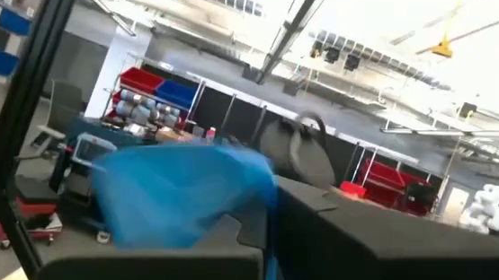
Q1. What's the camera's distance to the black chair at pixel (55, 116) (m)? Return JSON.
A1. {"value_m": 2.568}

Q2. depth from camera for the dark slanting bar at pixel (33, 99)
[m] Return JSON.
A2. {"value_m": 0.463}

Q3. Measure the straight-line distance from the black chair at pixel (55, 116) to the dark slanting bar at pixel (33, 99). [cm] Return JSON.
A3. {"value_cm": 254.7}

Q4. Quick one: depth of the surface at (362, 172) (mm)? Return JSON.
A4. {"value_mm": 4607}

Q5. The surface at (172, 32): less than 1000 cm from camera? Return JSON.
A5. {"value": true}

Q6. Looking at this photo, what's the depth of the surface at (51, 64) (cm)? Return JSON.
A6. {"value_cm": 47.1}

